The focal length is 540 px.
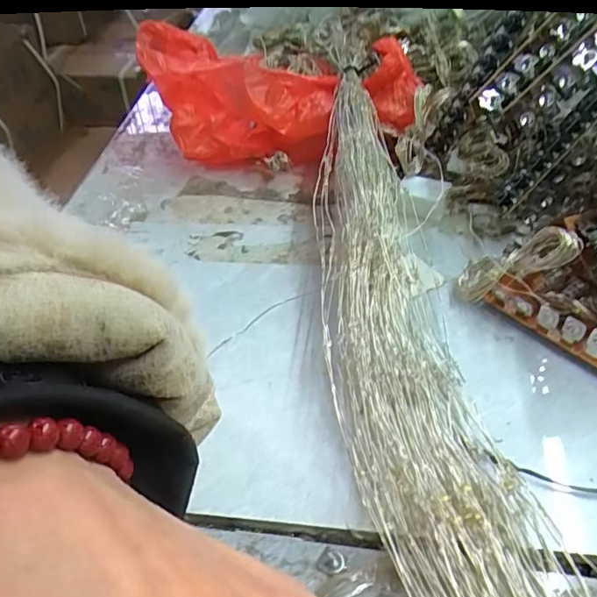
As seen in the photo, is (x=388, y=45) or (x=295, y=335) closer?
(x=295, y=335)

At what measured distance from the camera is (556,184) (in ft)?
0.736

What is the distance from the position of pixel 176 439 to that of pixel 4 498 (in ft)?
0.149

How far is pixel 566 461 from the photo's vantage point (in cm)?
17.9

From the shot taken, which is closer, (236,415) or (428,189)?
(236,415)

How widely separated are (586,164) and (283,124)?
147 mm

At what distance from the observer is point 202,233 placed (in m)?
0.283

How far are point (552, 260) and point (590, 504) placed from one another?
0.277 feet

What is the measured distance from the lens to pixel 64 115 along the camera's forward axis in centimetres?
201.9

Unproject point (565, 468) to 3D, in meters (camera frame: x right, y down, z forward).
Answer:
(0.087, 0.055, 0.177)

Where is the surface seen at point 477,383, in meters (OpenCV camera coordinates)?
(0.066, 0.031, 0.201)

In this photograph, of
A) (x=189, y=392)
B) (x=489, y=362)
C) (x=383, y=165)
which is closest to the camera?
(x=189, y=392)

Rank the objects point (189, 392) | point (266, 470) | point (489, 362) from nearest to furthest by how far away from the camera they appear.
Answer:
point (189, 392), point (266, 470), point (489, 362)

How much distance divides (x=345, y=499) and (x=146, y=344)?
0.086m

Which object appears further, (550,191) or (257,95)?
(257,95)

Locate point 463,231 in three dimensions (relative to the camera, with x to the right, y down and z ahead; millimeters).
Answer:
(79, -32, 263)

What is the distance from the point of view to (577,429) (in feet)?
0.616

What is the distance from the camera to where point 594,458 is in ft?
0.587

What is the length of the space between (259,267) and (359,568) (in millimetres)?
141

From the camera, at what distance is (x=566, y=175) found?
222mm

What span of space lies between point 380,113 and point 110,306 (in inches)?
7.92

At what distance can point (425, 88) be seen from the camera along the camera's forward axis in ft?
0.889

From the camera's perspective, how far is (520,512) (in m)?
0.162
